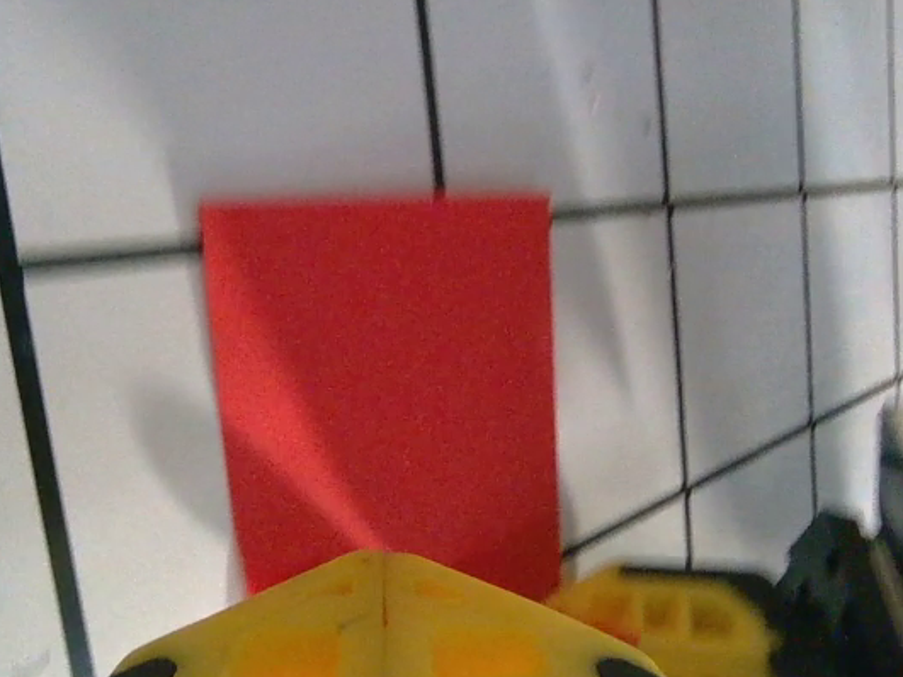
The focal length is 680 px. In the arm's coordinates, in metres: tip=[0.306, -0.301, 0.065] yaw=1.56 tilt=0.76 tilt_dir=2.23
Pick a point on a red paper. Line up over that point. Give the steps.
Red paper: at (381, 325)
Where the gripper would land: (216, 505)
Offset right in the picture: about 0.041 m
Offset up in the picture: about 0.037 m
Picture right, in the arm's axes = (cos(yaw), sin(yaw)) = (cos(1.56), sin(1.56)) = (0.011, 1.000)
Picture up, in the arm's axes = (-sin(yaw), cos(yaw)) = (-1.000, 0.011)
Move = offset right * picture right + offset up * picture up = 0.041 * (0.011, 1.000) + 0.037 * (-1.000, 0.011) = (-0.037, 0.041) m
New position = tip + move = (0.306, -0.301) + (-0.037, 0.041) = (0.269, -0.260) m
Distance to move = sqrt((-0.037)^2 + 0.041^2) = 0.055 m
Lined up before moving (within 0.02 m)? 0.055 >= 0.02, so no
